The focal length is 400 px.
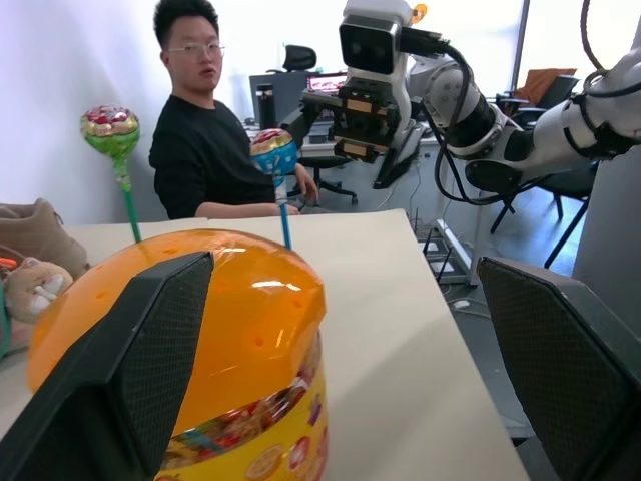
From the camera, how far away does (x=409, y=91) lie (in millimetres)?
399

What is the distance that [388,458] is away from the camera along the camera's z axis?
0.31 metres

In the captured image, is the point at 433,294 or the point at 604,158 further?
the point at 433,294

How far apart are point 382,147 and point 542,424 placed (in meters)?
0.29

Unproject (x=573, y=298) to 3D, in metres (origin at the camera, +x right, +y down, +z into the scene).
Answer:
(0.046, 0.010, 0.071)

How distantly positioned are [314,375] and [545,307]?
5.61 inches

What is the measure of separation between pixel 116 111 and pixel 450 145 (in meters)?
0.34

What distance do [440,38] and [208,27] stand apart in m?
0.86

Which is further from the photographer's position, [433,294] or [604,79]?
[433,294]

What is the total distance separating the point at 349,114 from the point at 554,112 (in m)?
0.23

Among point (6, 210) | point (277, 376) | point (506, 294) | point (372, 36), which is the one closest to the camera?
point (506, 294)

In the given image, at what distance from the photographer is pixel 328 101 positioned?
0.34m

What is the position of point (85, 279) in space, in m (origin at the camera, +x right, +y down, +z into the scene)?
(-0.128, 0.020, 0.212)

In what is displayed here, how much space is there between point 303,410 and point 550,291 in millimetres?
148

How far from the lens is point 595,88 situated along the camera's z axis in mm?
348

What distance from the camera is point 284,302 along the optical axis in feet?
0.59

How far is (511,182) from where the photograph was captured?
1.418 feet

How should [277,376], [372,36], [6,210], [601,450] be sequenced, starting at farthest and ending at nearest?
[6,210], [372,36], [277,376], [601,450]

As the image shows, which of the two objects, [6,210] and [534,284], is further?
[6,210]

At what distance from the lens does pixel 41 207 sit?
0.51 m

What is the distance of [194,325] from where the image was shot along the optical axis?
0.09 meters

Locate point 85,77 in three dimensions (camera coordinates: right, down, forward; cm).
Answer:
(-56.2, -39.5, 92.8)

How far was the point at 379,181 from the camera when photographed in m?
0.35
